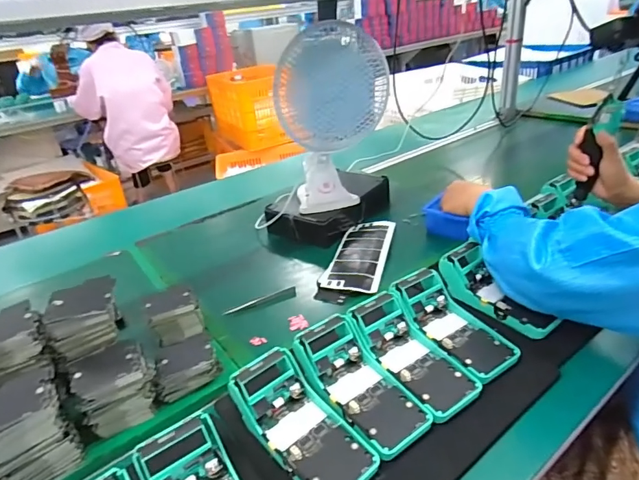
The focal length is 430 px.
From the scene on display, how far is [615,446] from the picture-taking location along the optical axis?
598mm

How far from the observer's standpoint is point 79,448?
465 millimetres

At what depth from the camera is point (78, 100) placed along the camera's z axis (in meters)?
2.200

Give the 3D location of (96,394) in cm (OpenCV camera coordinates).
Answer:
(-23.2, 16.1, 44.4)

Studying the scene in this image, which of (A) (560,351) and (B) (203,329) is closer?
(A) (560,351)

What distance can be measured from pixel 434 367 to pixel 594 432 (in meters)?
0.310

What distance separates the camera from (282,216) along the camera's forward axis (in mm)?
836

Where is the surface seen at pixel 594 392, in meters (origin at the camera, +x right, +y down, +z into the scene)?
(0.318, 0.176, 0.494)

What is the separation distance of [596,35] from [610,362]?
412 mm

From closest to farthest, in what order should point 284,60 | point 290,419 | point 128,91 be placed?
point 290,419, point 284,60, point 128,91

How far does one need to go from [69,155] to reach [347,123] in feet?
7.670

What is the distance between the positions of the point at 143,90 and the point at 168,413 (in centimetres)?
200.0

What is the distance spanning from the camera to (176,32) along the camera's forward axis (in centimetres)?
251.8

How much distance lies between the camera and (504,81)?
53.34 inches

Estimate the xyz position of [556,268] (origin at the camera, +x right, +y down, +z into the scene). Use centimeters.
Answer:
(26.7, 3.3, 48.2)

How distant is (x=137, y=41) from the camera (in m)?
2.403

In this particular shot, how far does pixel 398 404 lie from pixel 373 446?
60 mm

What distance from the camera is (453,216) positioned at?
73.8 centimetres

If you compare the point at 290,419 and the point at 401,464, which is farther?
the point at 290,419

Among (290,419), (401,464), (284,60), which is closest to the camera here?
(401,464)

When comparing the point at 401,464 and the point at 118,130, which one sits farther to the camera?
the point at 118,130

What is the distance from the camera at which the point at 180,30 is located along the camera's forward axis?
2.517 meters

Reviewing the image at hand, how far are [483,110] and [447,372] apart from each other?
1.069 metres
